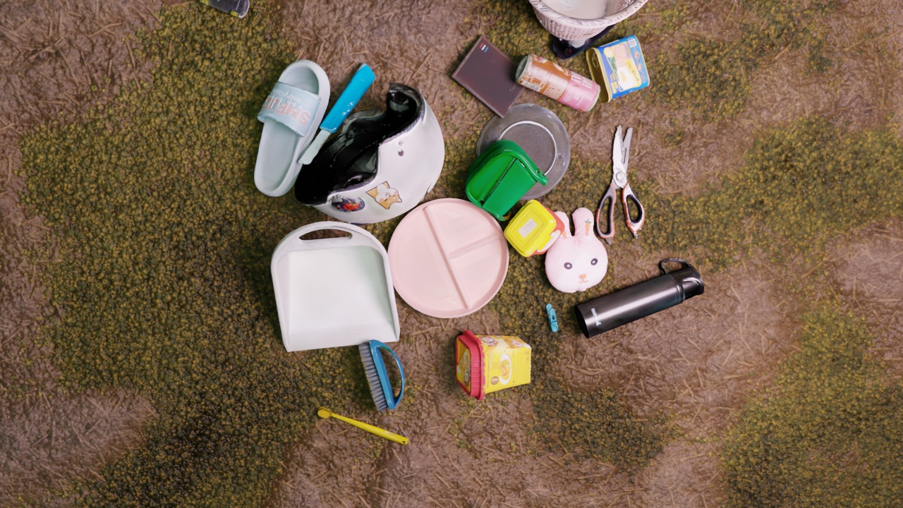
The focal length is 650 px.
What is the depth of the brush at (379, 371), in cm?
124.0
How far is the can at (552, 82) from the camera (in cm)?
116.3
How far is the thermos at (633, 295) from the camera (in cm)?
126.3
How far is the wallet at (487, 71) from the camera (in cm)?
117.2
